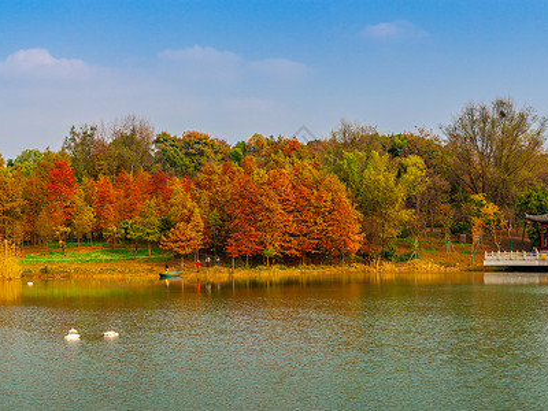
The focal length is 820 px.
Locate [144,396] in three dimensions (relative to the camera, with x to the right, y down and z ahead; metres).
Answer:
(-3.50, 5.17, 22.02)

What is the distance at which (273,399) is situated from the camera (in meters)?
21.7

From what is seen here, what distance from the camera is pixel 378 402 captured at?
843 inches

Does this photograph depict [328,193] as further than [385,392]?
Yes

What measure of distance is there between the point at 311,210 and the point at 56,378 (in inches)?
1890

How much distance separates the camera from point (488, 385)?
23.3 metres

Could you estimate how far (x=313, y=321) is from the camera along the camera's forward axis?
36.8m

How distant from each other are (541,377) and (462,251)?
56.9m

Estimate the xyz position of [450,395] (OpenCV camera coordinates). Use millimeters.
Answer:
(4718, 5091, 22077)

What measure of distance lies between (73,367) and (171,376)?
3529mm

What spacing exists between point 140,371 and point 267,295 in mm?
24670

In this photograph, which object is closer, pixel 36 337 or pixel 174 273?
pixel 36 337

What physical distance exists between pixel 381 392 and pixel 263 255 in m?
49.0

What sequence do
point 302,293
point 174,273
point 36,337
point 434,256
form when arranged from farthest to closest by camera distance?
point 434,256 → point 174,273 → point 302,293 → point 36,337

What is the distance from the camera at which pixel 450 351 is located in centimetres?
2848

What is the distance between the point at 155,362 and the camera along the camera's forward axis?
88.1ft

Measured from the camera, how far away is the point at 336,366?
85.6ft

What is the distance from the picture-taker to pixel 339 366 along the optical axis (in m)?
26.1

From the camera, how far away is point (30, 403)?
2139cm

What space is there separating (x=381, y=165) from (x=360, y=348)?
48.0 m

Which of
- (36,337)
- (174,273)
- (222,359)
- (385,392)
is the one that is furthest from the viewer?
(174,273)

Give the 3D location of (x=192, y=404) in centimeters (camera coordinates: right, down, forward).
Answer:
(-212, 517, 2114)
